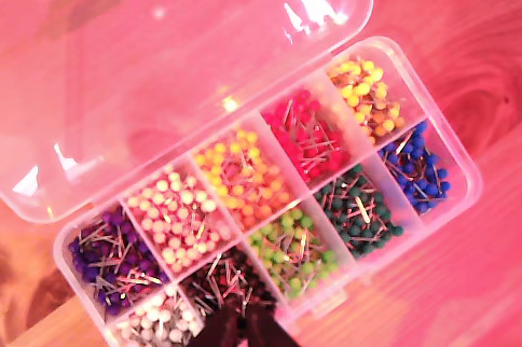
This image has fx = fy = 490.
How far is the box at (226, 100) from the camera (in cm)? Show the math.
True size ≈ 13.1 cm
Endpoints: (17, 214), (362, 28)
Size in pixels = sqrt((362 - 17)^2 + (214 - 28)^2) = 392 px
Distance from the camera = focal length * true size / size in pixels = 490 * 13.1 / 392 = 16.4 cm
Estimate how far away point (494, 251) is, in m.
0.177
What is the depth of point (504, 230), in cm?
17.8
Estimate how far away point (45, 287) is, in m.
0.160
